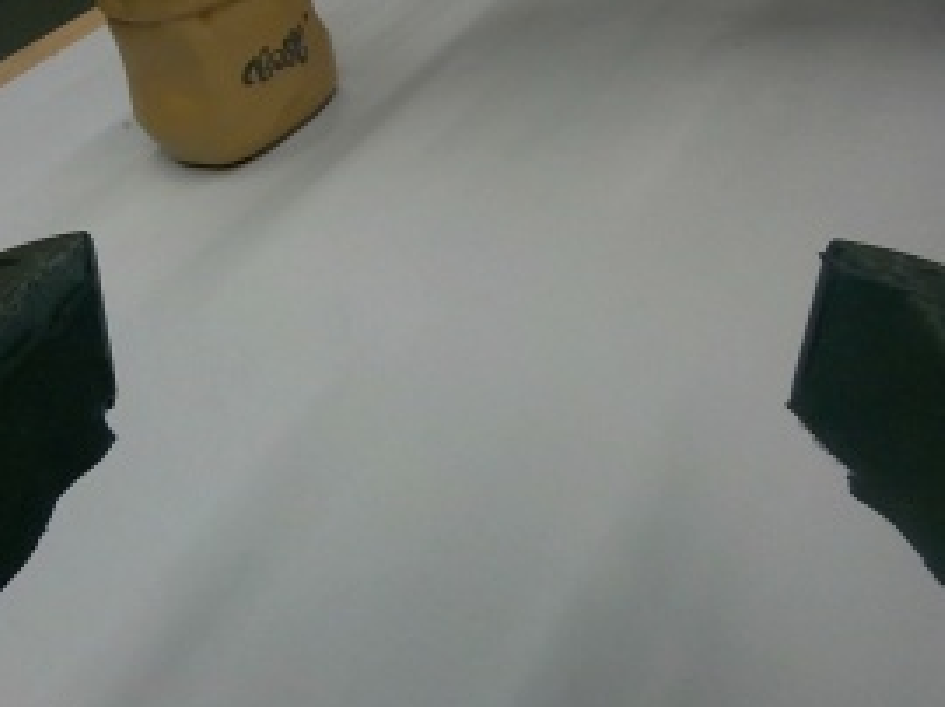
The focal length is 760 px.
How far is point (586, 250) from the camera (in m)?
0.221
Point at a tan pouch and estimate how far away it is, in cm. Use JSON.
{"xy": [222, 29], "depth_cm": 26.4}
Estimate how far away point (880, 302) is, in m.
0.075
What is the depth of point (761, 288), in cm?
19.7
